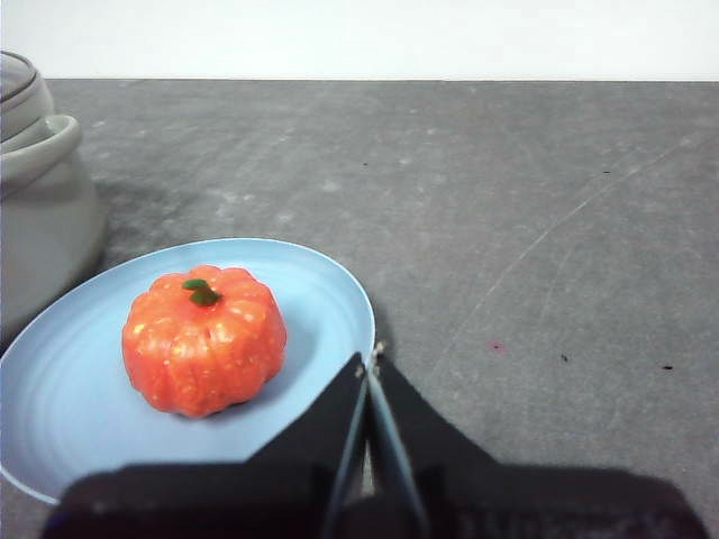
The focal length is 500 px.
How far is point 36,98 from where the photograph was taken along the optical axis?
29.8cm

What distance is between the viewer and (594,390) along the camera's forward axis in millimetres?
268

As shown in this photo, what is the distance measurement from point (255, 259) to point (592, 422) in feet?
0.761

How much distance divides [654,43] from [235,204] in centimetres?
57.2

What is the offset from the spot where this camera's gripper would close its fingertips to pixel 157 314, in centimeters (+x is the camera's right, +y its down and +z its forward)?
(-10.1, -0.3, 11.0)

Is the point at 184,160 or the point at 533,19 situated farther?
the point at 533,19

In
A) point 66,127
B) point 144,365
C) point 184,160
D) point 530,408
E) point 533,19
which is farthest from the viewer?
point 533,19

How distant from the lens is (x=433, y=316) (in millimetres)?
321

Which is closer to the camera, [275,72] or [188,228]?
[188,228]

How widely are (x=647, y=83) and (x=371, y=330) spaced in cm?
59.5

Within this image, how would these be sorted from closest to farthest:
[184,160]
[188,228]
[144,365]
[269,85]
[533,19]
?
[144,365] < [188,228] < [184,160] < [533,19] < [269,85]

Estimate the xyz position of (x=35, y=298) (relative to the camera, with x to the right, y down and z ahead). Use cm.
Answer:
(-19.5, 1.8, 29.7)

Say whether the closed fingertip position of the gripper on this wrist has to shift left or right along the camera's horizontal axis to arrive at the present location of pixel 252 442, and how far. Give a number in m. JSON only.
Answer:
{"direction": "left", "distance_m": 0.057}

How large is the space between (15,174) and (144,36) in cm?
63.9

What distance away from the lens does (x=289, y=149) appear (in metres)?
0.550

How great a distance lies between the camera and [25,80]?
30.1 centimetres

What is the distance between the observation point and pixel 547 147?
515mm

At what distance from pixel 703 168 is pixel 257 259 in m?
0.402

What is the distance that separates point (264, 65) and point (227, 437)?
65.7cm

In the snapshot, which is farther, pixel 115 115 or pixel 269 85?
pixel 269 85

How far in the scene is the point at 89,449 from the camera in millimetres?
250

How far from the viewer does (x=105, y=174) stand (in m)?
0.521

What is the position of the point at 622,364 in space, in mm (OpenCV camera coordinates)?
(140, 53, 280)

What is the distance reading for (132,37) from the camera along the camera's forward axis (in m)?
0.788

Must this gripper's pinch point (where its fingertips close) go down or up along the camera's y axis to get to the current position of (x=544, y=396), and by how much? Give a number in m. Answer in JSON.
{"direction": "down", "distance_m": 0.042}

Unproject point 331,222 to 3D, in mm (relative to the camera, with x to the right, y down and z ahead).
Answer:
(-31, -38, 420)

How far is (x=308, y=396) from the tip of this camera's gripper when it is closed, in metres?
0.147
